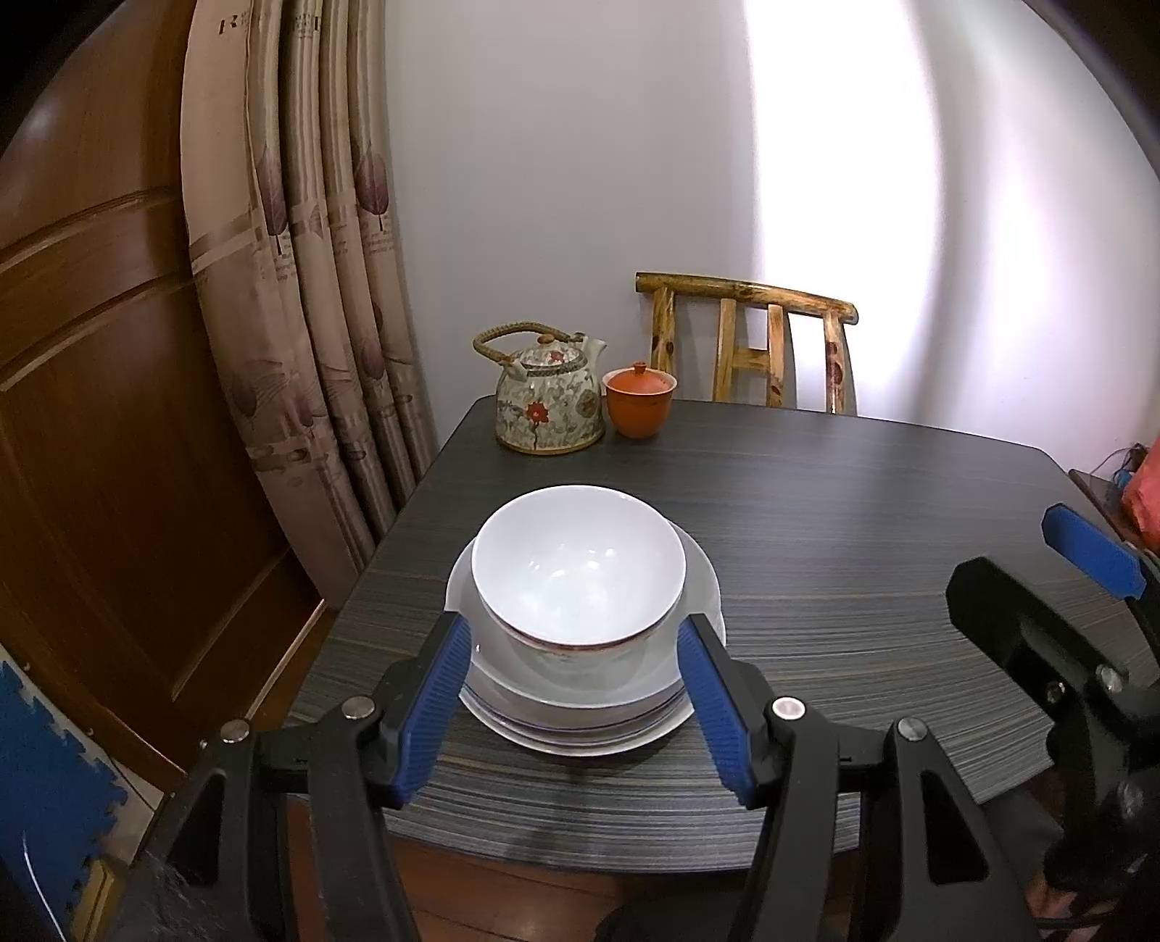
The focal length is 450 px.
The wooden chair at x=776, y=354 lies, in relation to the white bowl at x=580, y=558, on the right side of it in the image.
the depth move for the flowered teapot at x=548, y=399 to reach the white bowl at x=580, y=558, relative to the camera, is closer
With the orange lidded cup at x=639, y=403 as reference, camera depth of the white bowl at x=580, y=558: closer.
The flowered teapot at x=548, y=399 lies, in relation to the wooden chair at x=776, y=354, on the left side of it in the image.
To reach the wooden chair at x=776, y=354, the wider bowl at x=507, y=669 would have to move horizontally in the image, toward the right.
